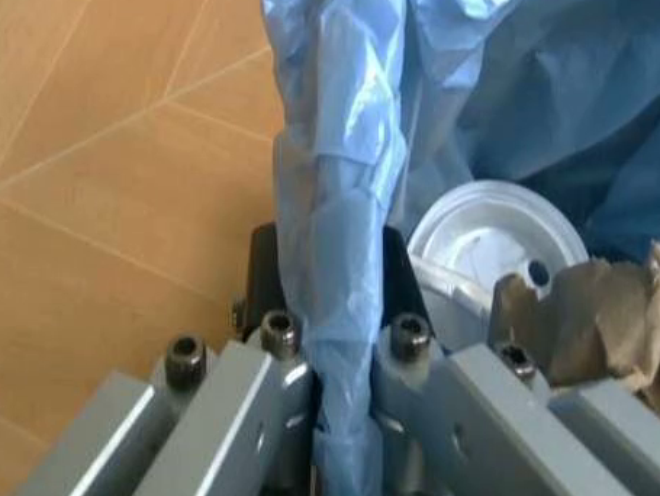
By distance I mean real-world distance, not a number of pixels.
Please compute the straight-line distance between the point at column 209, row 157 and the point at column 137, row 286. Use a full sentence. In the real scene, the point at column 209, row 157 and the point at column 137, row 286 are separated by 12.5 cm, point to point.
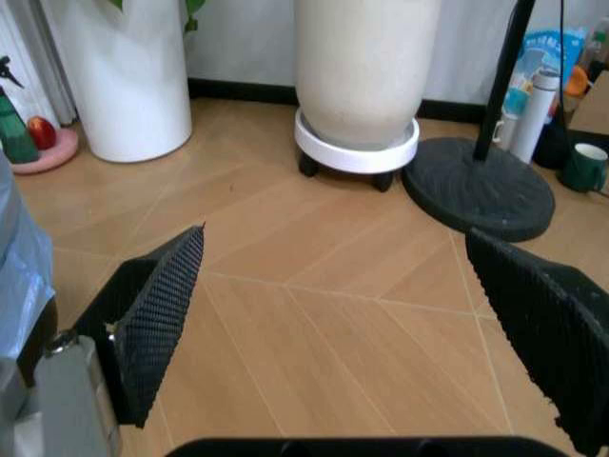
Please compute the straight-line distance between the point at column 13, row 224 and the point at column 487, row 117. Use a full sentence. In the real scene, the point at column 13, row 224 and the point at column 487, row 117 are separated by 100.6 cm, point to point.
